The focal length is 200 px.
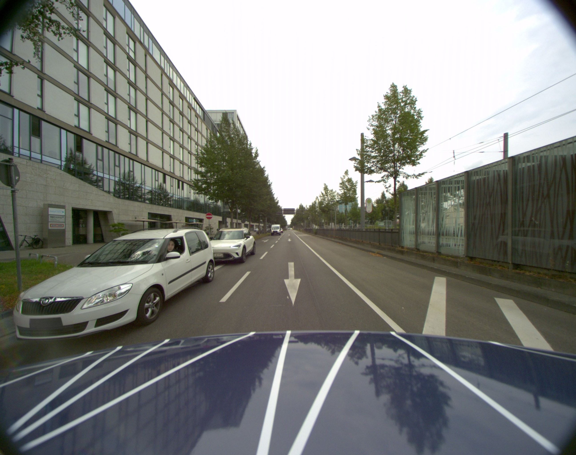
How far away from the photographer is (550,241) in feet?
13.7

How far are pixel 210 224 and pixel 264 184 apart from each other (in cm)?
3354

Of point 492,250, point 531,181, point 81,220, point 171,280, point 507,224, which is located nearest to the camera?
point 171,280

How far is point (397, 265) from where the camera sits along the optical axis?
8.25m

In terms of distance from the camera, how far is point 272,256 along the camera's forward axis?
11784 mm

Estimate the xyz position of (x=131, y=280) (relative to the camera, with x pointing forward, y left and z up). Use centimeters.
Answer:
(330, 256, -82)

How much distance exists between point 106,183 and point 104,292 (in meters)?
26.6

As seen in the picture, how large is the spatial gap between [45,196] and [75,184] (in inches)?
100

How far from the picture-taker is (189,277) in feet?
15.5

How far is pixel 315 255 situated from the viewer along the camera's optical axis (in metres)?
11.7

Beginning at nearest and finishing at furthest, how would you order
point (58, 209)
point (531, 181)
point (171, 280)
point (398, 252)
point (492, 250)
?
point (171, 280), point (531, 181), point (492, 250), point (398, 252), point (58, 209)

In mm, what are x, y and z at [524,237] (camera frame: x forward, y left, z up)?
(4658, -5412, -171)

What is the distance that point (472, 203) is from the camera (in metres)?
5.96

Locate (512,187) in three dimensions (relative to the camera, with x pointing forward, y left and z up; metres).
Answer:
(4.76, -5.26, 0.99)

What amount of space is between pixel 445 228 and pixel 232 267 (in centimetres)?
820

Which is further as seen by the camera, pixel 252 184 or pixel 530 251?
pixel 252 184

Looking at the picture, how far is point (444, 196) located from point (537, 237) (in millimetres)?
2852

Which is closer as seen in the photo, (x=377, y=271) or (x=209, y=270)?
(x=209, y=270)

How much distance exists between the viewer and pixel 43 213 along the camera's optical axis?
51.1ft

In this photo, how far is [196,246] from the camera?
549 cm

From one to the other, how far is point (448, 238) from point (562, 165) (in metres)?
3.14

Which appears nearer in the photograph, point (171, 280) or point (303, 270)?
point (171, 280)

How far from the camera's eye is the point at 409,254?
8804mm
